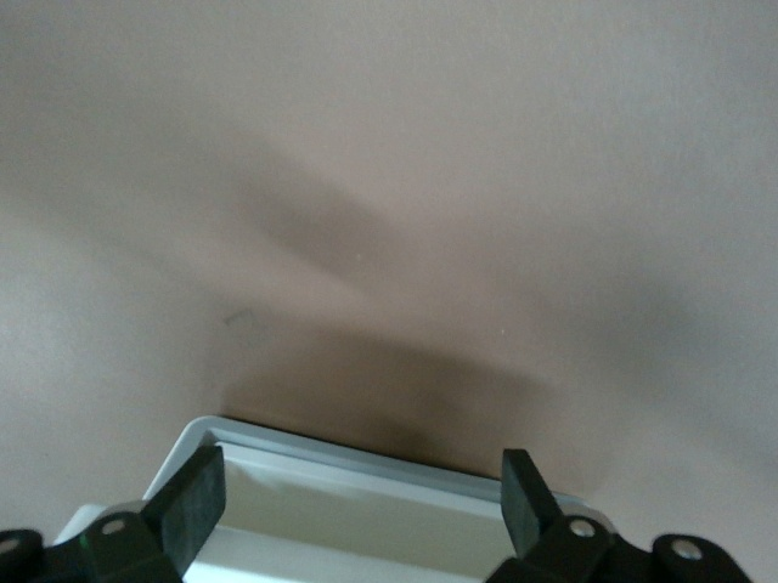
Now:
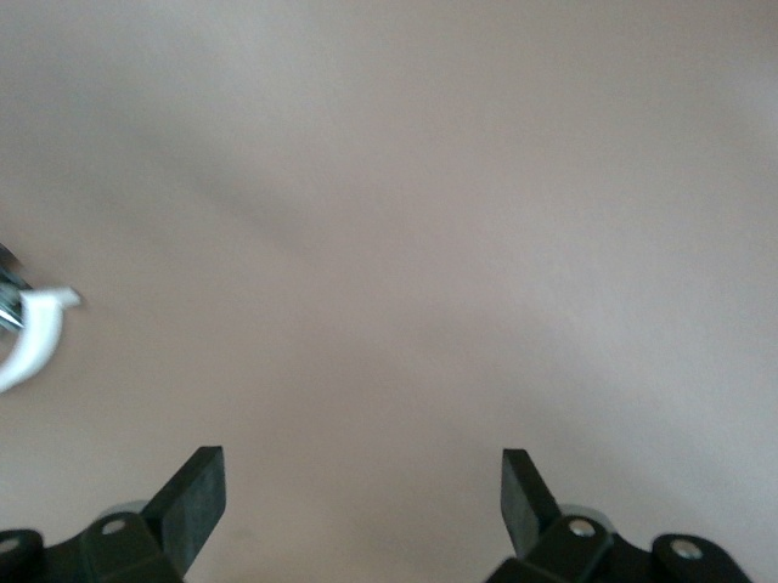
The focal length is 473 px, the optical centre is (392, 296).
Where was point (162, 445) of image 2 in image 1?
[71, 159]
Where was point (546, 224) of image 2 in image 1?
out of view
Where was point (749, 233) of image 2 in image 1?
out of view
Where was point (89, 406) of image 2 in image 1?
out of view
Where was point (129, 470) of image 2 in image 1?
[32, 212]
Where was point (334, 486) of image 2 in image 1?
[380, 224]
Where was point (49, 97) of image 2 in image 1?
out of view
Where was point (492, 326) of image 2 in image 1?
out of view
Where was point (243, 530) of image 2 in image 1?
[236, 310]
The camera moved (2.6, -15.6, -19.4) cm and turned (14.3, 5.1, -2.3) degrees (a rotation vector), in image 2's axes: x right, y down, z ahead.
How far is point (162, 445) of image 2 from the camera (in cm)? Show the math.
Match in image 1: (71, 159)
Lens distortion: small
With the camera's turn undone = (71, 159) rotated by (-14.3, -5.1, 2.3) degrees = (25, 262)
Parallax in y = 262 − 445 = -183 px
Pixels from centre = 262 − 296 = -34 px
Depth = (focal length × move down − pixels from centre × move ahead) ÷ parallax = (473 × (-15.6) − (-34) × (-19.4)) ÷ (-183) = (-7378.8 − 659.6) ÷ (-183) = -8038.4 ÷ (-183) = 43.9 cm
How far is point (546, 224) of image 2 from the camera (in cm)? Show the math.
Match in image 1: out of view, so can't triangulate
Depth by eye ≈ 39.3 cm
